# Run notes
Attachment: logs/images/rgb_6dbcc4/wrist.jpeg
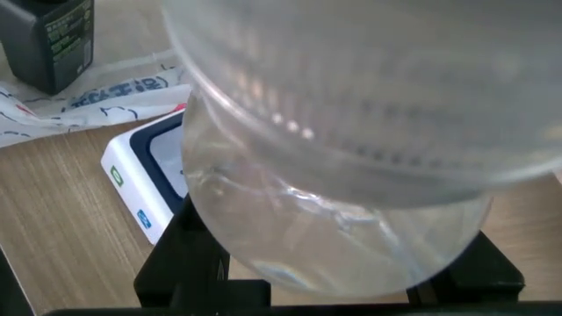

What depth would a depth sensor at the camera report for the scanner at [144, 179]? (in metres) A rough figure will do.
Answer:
0.24
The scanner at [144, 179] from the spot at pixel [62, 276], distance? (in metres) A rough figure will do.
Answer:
0.10
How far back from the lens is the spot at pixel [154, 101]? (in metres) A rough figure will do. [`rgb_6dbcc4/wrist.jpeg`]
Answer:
0.27
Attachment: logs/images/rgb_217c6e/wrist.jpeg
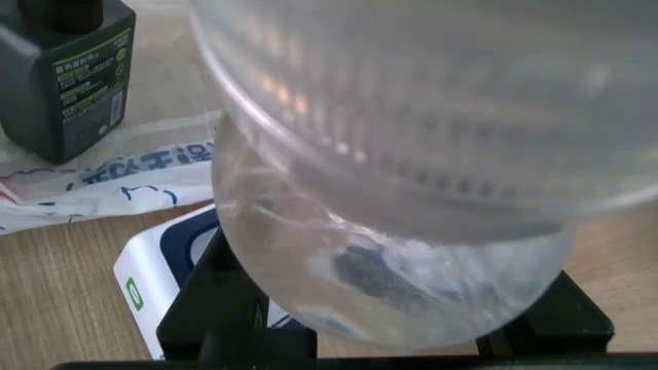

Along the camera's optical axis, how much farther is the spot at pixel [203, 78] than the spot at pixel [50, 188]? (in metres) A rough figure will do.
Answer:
0.11
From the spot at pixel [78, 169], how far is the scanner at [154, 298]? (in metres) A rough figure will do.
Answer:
0.12
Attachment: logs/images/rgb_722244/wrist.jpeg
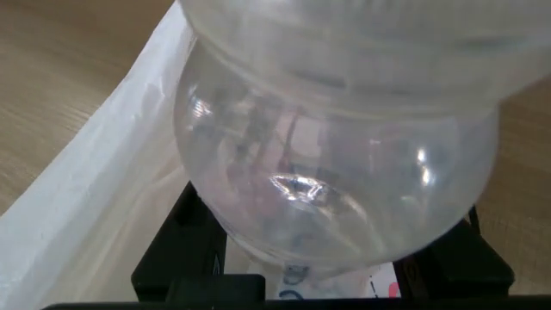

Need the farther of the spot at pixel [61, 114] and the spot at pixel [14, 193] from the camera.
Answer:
spot at pixel [61, 114]
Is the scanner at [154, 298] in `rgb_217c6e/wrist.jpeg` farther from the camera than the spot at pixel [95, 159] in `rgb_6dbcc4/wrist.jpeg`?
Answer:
no
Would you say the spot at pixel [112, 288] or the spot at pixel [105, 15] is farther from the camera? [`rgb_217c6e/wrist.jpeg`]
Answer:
spot at pixel [112, 288]
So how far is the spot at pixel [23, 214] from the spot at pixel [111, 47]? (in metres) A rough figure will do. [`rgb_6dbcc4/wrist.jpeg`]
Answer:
0.19
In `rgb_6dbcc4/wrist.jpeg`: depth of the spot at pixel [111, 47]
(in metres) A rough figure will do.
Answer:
0.32
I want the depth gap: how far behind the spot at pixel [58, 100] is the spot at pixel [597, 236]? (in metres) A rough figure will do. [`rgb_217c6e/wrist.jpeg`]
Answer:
0.22
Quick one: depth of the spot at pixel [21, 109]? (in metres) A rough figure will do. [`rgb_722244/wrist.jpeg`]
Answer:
0.30
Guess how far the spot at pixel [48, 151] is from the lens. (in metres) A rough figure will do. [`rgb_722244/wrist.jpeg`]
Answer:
0.27
